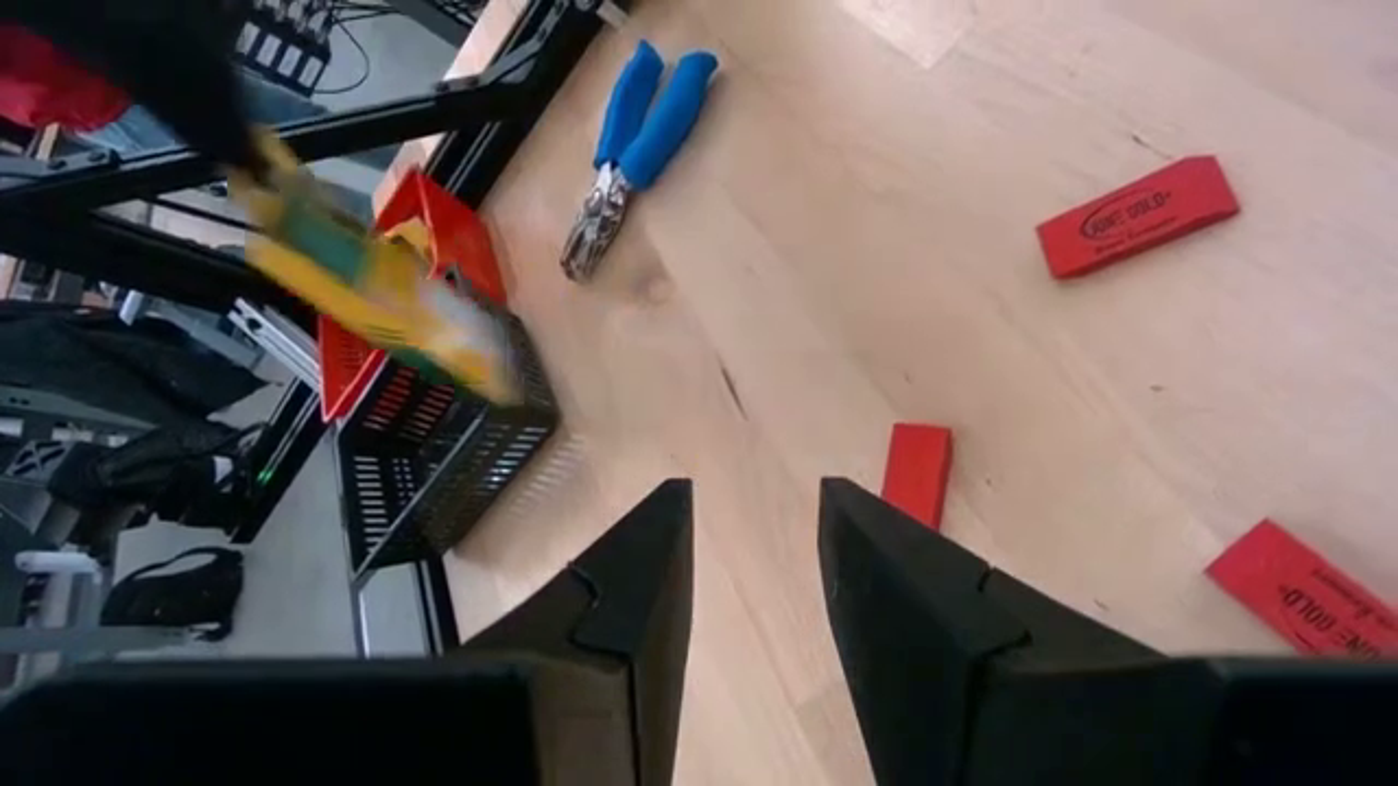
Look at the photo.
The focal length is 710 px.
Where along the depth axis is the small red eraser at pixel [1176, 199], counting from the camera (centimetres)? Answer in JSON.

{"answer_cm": 20}

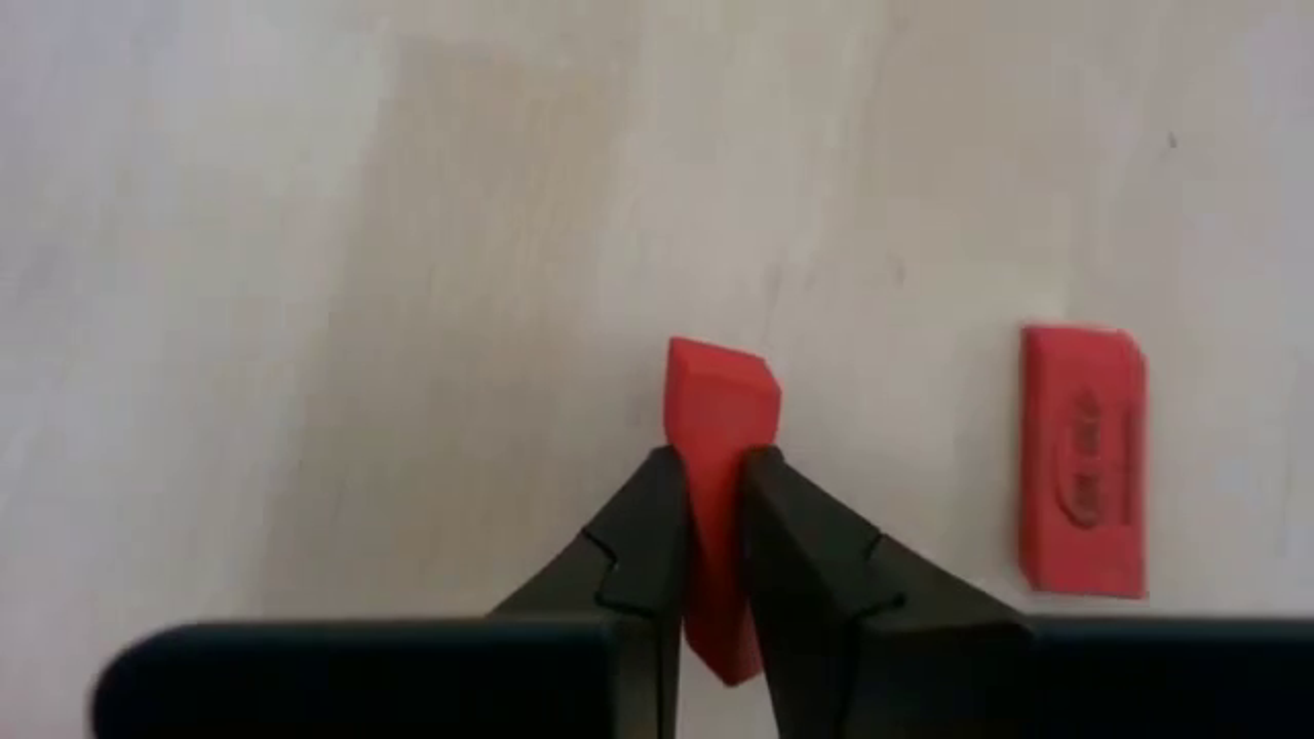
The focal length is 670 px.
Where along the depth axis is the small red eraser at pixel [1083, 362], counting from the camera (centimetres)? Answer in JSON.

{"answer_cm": 12}

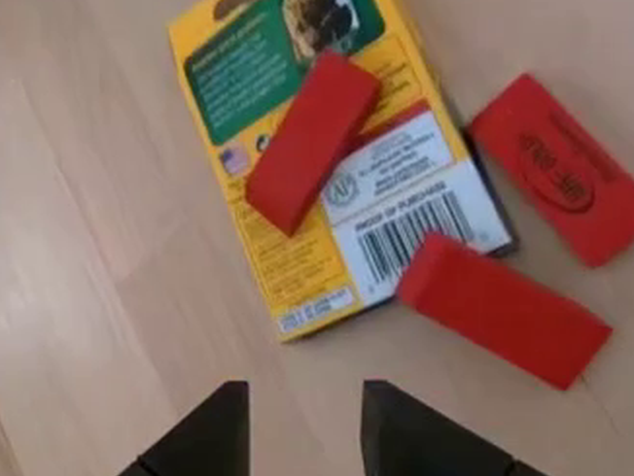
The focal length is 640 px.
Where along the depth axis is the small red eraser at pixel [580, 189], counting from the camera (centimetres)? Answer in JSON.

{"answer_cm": 15}

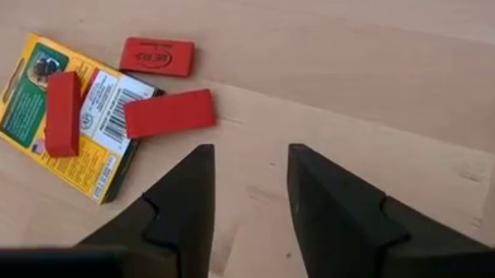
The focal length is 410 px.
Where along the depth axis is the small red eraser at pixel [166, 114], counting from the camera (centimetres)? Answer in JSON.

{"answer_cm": 22}

